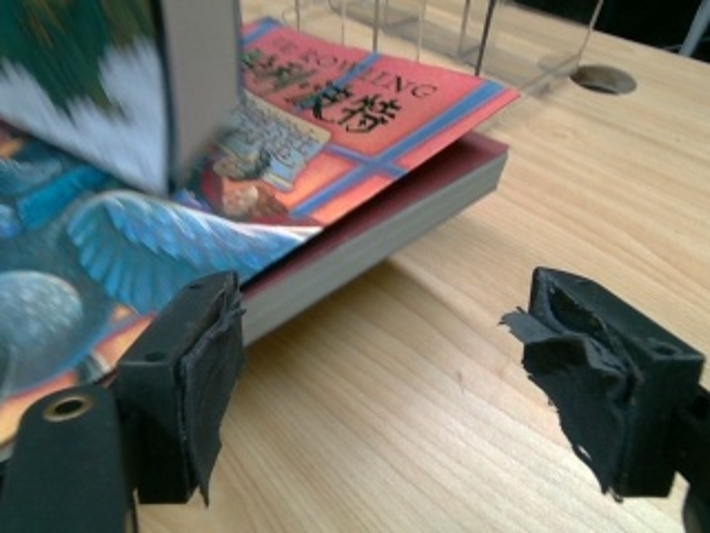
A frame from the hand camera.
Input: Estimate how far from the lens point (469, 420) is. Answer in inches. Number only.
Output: 7.4
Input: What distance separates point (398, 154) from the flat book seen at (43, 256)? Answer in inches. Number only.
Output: 4.5
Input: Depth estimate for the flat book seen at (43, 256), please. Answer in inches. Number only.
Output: 5.7
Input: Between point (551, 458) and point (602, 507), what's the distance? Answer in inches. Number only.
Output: 0.8
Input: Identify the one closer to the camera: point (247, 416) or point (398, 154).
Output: point (398, 154)
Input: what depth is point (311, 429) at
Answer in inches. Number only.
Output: 7.2
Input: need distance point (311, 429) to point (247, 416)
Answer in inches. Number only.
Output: 1.0
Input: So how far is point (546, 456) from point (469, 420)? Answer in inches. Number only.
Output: 1.2
